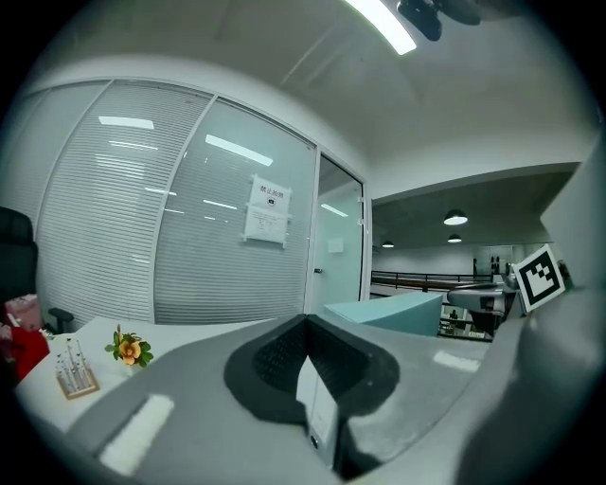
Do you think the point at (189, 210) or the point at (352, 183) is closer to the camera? The point at (189, 210)
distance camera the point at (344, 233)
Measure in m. 2.01 m
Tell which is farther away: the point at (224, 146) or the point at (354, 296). The point at (354, 296)
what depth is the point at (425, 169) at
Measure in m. 1.36 m
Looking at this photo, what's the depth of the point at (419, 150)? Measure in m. 1.40 m
